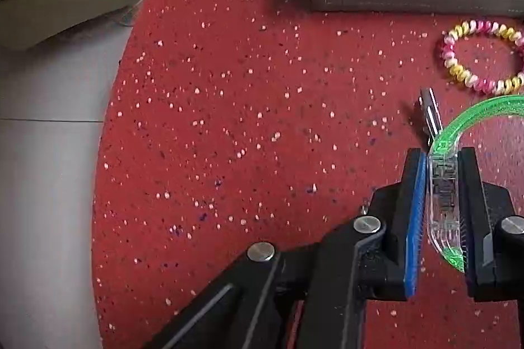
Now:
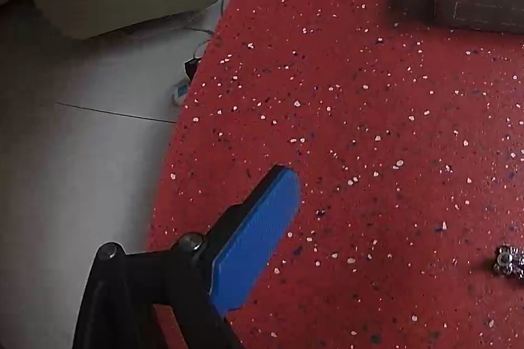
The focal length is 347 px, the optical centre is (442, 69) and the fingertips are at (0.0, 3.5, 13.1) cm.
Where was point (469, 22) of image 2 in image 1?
[341, 5]
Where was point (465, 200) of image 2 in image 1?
[331, 164]
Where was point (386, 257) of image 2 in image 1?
[269, 217]
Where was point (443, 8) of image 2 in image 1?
out of view
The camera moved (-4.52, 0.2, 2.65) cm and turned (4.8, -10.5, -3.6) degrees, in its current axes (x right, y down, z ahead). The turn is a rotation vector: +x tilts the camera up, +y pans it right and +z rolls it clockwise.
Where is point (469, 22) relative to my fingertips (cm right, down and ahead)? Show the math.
Match in image 1: (341, 5)
Lens distortion: too large to triangulate
Depth ≈ 23.3 cm
Right of the camera = (x - centre x) × depth / focal length = (469 - 442) × 23.3 / 347 = 1.8 cm
Down from the camera = (y - centre y) × depth / focal length = (22 - 69) × 23.3 / 347 = -3.2 cm
Offset = (right, down, depth) - fingertips = (1.8, -3.2, 23.3) - (0.0, 3.5, 13.1) = (1.8, -6.7, 10.2) cm
Is that point where the fingertips would close? no
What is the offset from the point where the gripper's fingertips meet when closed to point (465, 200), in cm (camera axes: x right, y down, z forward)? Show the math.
Match in image 1: (331, 164)
Lens distortion: too large to triangulate
Depth ≈ 16.8 cm
Right of the camera ≈ 1.2 cm
Down from the camera ≈ 6.7 cm
Offset = (right, down, depth) - fingertips = (1.2, 6.7, 16.8) - (0.0, 3.5, 13.1) = (1.2, 3.2, 3.7) cm
Is that point where the fingertips would close? no
